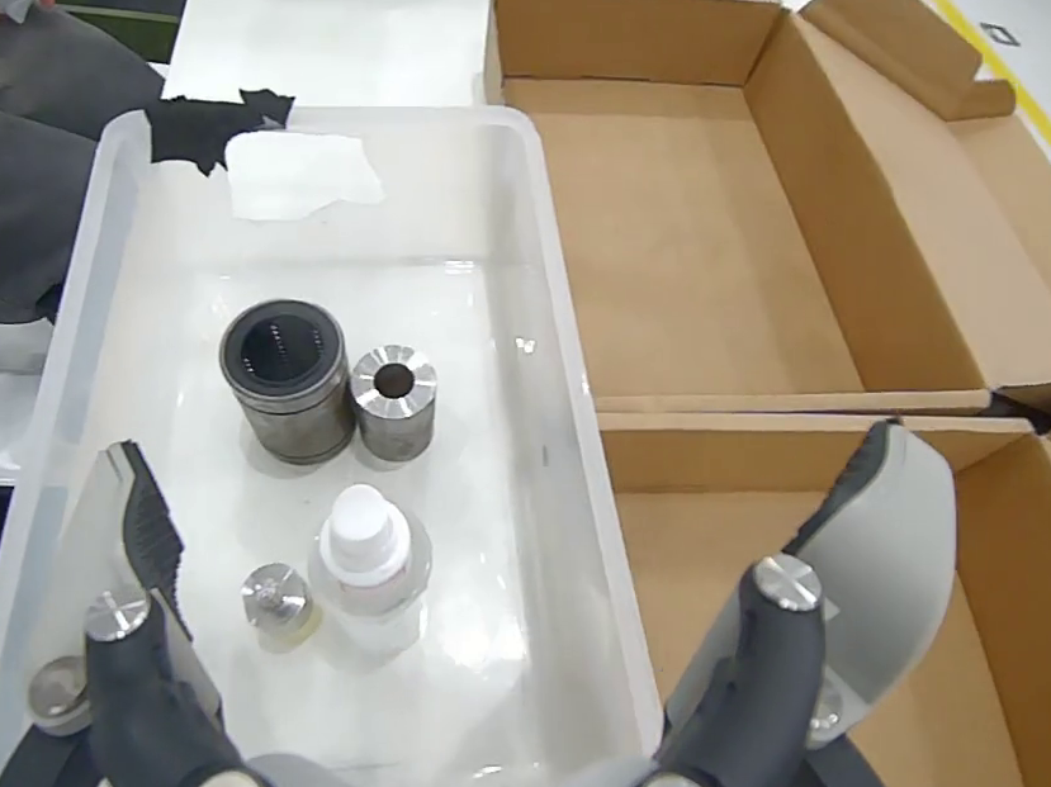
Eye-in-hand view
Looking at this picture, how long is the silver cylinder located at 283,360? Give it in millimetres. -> 78
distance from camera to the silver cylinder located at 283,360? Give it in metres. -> 0.284
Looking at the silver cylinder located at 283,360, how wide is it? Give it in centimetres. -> 4.6
